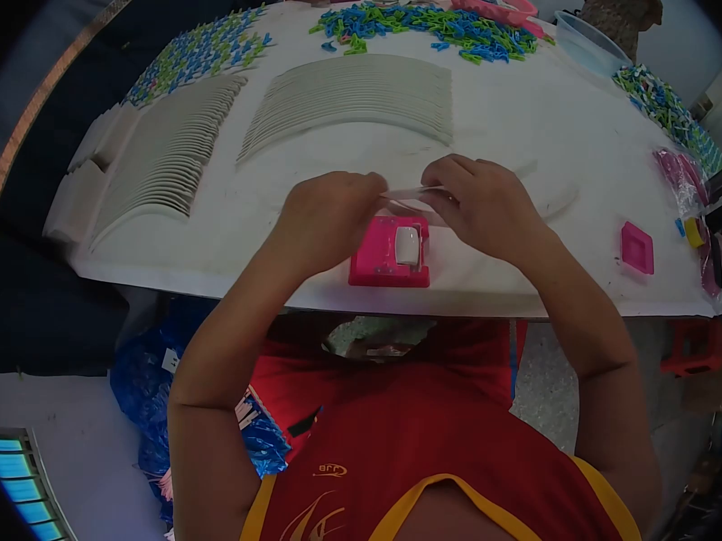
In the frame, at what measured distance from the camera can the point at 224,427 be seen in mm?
247

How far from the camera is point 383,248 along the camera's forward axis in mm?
375

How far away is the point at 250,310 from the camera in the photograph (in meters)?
0.25

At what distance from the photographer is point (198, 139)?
483 millimetres

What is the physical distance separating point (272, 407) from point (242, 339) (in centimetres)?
32.0

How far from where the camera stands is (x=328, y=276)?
0.39 meters

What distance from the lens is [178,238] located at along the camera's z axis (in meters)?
0.45

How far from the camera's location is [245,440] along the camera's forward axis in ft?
2.85

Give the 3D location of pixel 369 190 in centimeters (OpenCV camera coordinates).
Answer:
(0.8, -7.7, 25.8)

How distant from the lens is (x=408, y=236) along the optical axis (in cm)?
38.0

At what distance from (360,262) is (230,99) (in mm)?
527

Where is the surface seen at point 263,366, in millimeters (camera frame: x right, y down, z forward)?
(-204, 199, 527)

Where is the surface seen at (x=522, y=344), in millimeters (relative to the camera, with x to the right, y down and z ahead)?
(339, 155, 497)

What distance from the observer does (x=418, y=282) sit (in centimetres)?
37.5

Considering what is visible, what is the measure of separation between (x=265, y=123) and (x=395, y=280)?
1.333 ft
